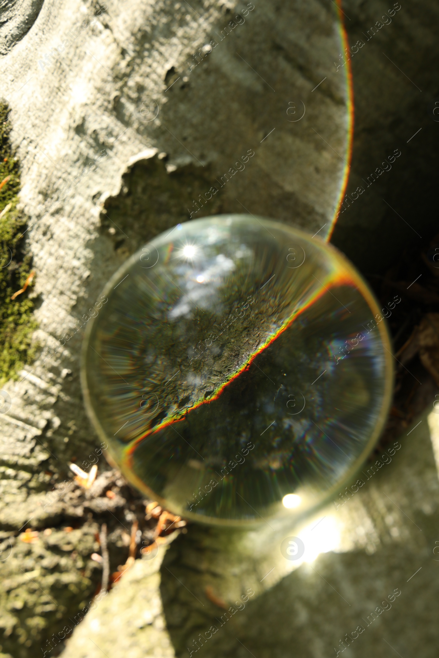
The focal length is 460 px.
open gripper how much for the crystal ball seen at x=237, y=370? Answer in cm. 8.0
